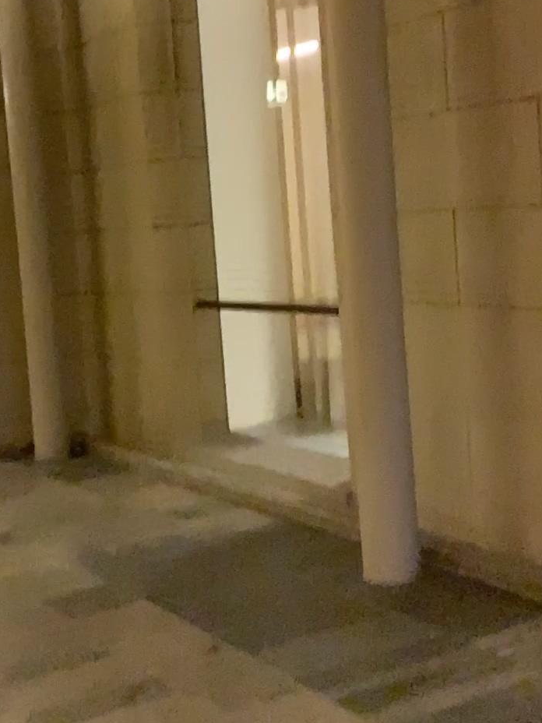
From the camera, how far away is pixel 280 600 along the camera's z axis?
4.66 m

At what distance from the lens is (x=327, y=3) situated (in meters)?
4.46

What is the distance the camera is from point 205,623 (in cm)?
445

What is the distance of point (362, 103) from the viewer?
4549 mm

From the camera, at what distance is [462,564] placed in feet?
16.7
